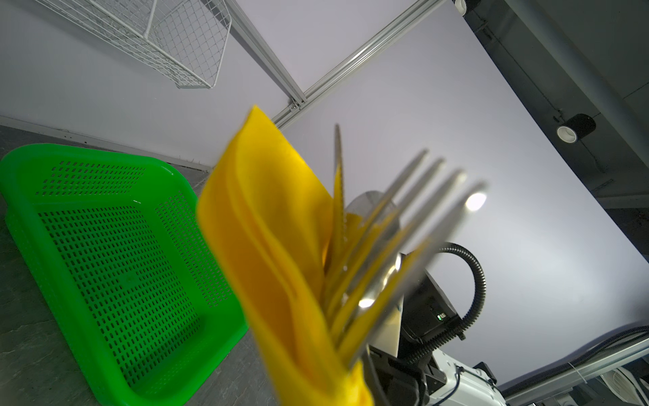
Depth of point <557, 248> from the viewer, in centimeters? A rough figure will do.

64 centimeters.

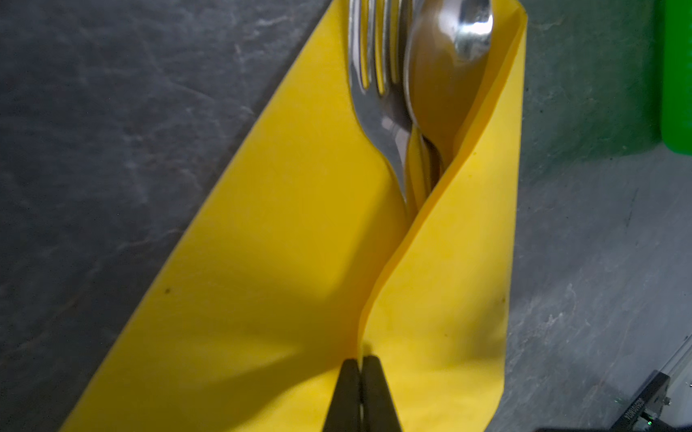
Depth of the grey table at <67, 127> from the viewer, in centimeters? A rough figure will do.

6 centimeters.

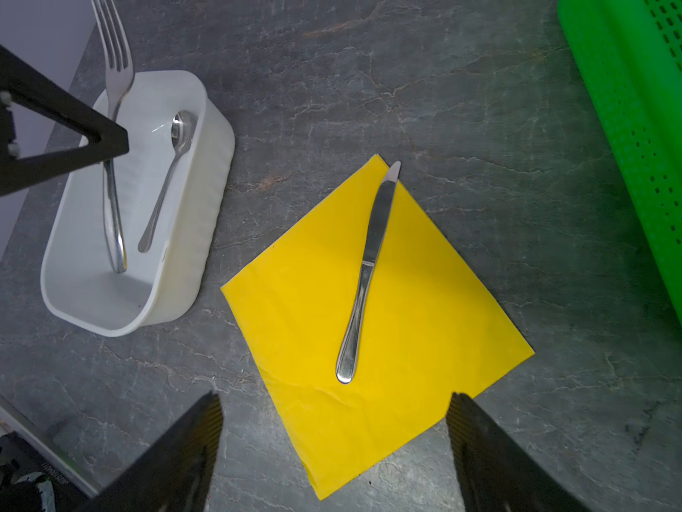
Depth of the yellow paper napkin at <407, 354> from the viewer, in centimeters? A rough figure will do.

24 centimeters.

